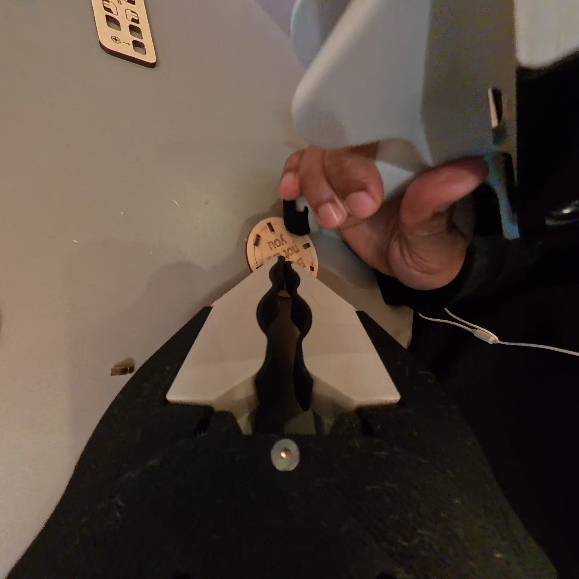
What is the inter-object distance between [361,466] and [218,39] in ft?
0.798

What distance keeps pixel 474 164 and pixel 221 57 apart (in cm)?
17.9

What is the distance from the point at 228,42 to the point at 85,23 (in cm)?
8.6

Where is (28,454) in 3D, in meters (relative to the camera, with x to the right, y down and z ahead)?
(-0.088, 0.056, 0.082)

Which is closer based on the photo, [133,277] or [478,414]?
[133,277]

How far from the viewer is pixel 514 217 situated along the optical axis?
82mm

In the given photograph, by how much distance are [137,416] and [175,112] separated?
0.153 meters

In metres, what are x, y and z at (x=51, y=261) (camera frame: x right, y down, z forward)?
(-0.093, -0.011, 0.095)

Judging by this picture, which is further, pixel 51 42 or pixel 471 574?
pixel 51 42

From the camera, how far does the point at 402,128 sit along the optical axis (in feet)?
0.212

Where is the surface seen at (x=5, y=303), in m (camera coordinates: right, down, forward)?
(-0.101, 0.005, 0.086)

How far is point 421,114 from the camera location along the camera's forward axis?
6.0 centimetres

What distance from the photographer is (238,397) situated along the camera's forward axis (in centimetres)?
6.6

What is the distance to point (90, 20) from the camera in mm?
121

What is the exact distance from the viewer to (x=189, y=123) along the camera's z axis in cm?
14.0

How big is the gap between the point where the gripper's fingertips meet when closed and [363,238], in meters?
0.053

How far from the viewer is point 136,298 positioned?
108 millimetres

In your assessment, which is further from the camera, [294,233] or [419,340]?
[419,340]

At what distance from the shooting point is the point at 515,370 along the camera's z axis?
0.540ft

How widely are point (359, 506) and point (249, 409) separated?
0.037 metres

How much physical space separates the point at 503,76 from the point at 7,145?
0.525 ft

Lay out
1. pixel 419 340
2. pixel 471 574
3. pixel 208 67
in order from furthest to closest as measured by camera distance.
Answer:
pixel 419 340 > pixel 208 67 > pixel 471 574

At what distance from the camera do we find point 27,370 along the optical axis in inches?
3.38

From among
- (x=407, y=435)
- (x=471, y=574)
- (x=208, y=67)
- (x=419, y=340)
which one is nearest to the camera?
(x=471, y=574)

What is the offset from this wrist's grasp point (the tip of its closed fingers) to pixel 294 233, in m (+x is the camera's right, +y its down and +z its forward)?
(0.003, -0.022, 0.005)

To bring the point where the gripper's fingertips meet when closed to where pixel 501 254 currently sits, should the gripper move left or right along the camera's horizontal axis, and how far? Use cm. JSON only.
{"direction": "right", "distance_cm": 15.2}

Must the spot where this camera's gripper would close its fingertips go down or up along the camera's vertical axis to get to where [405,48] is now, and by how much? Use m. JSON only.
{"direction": "up", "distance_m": 0.032}
